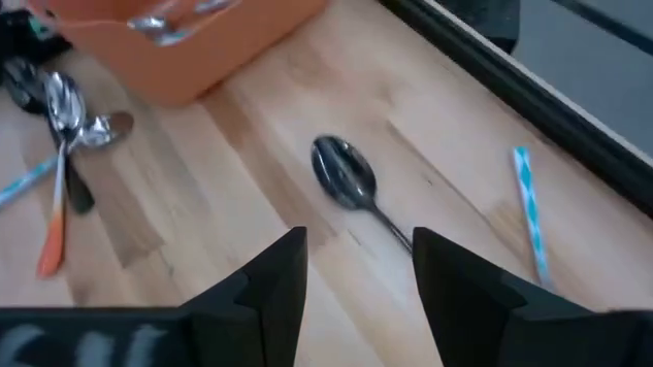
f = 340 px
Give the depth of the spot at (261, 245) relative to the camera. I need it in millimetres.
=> 275
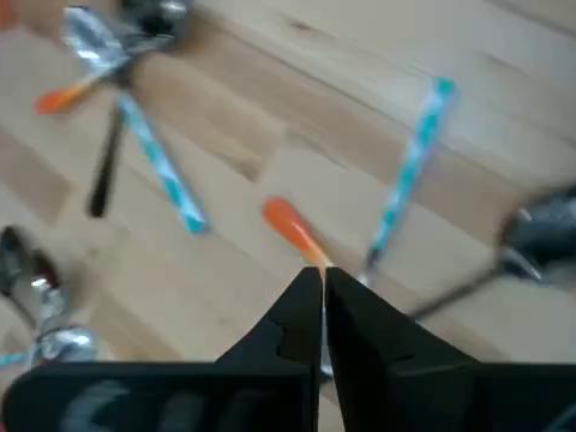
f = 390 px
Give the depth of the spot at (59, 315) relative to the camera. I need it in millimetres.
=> 324
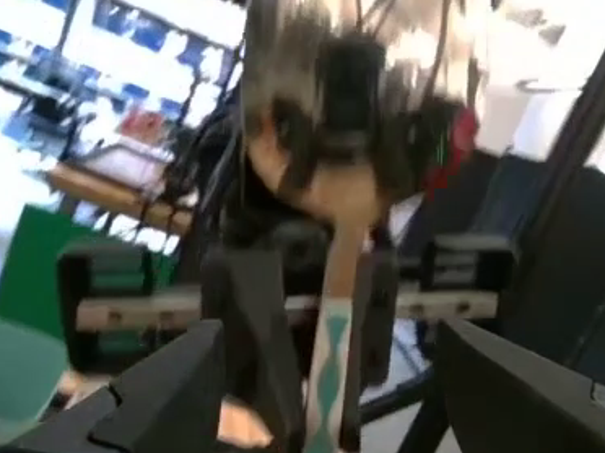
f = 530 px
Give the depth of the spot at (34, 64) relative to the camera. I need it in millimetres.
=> 4076
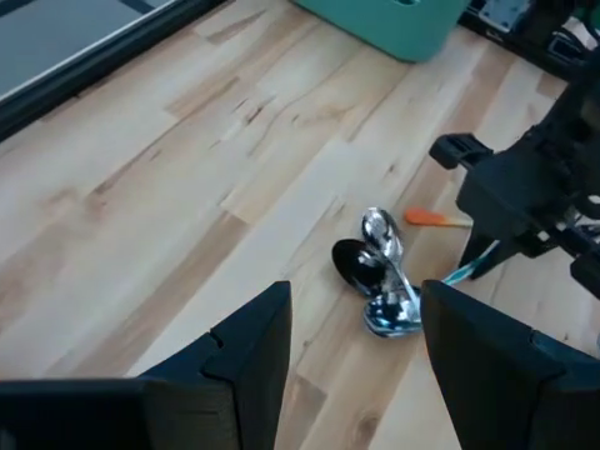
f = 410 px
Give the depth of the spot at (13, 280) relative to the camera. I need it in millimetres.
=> 316
